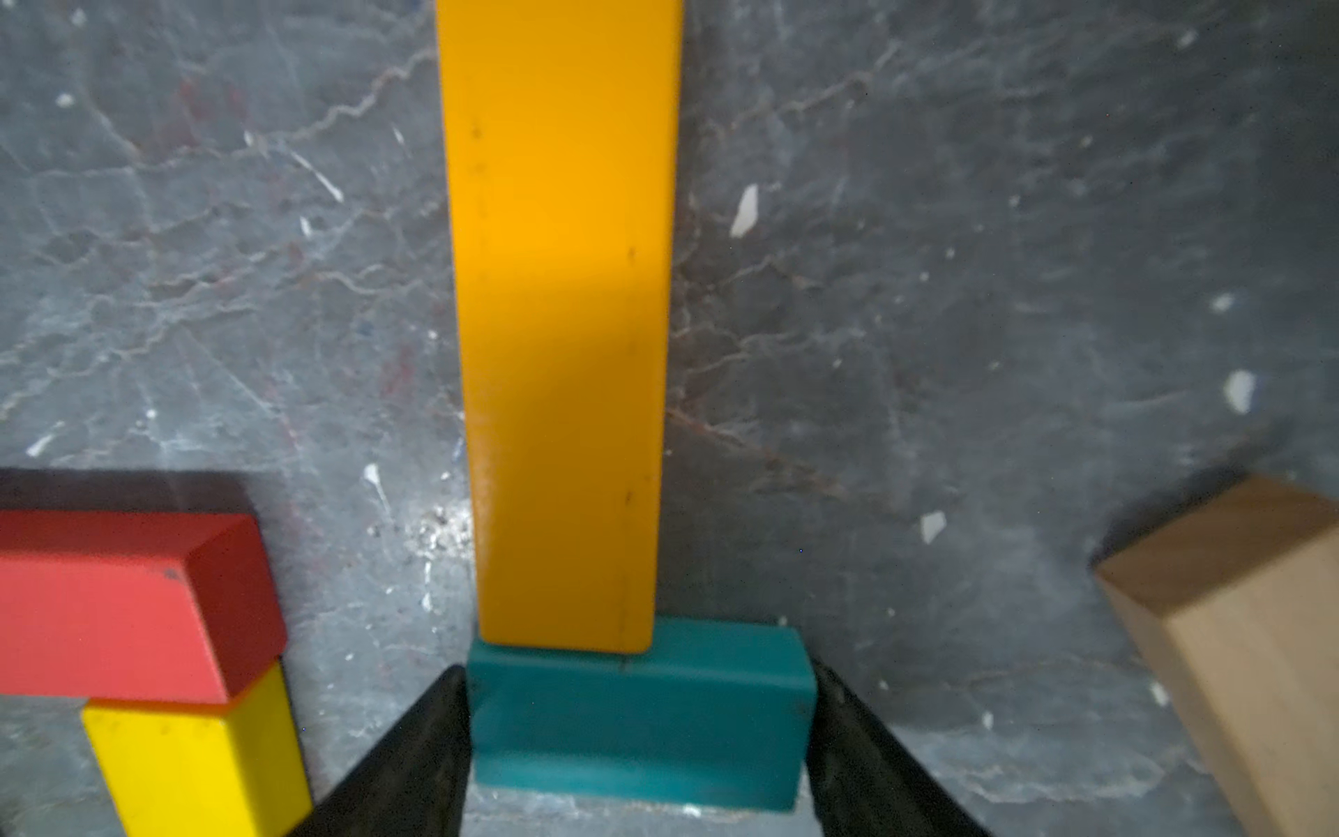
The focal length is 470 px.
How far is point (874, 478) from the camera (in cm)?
8.4
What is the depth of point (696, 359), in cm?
7.9
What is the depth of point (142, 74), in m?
0.072
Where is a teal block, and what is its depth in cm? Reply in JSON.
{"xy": [638, 710], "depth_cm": 8.1}
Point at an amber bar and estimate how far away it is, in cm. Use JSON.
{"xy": [558, 326], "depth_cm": 6.5}
